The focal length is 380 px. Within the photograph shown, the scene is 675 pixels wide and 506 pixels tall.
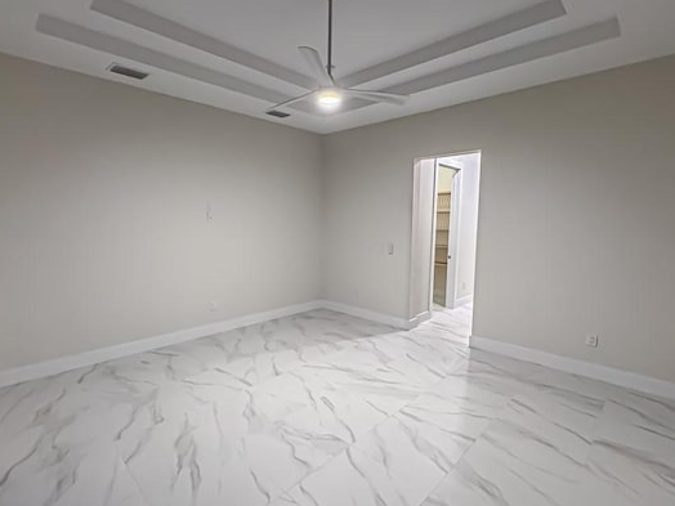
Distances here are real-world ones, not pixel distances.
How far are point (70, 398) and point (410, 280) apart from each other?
3756 millimetres

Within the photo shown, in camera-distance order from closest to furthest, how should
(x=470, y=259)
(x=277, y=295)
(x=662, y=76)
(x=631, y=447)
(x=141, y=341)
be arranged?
(x=631, y=447), (x=662, y=76), (x=141, y=341), (x=277, y=295), (x=470, y=259)

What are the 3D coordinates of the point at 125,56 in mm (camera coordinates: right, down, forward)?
(-1674, -1551, 2911)

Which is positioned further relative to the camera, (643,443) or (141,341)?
(141,341)

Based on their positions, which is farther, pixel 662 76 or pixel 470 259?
pixel 470 259

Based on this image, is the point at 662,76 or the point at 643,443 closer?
the point at 643,443

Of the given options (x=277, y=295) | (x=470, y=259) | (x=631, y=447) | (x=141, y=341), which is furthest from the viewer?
(x=470, y=259)

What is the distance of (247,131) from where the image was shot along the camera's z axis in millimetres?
4650

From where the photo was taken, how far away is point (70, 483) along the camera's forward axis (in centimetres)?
192

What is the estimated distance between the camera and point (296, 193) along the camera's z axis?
5.34m

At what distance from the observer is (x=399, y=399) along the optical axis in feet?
9.84

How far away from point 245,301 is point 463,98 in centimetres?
343

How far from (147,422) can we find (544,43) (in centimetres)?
403

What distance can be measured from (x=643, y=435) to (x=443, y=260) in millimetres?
5224

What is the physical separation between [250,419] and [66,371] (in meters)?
1.93

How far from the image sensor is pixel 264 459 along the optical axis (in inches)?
87.2

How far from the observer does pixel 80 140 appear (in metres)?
3.29

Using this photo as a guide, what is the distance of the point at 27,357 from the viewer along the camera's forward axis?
3070 millimetres

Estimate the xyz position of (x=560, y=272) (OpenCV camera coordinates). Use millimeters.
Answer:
(2076, 184, 3642)

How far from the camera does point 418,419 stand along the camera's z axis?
2723 mm

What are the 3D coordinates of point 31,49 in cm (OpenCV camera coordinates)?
(-234, -156, 279)

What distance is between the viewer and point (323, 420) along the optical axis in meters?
2.66

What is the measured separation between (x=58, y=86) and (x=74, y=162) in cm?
63
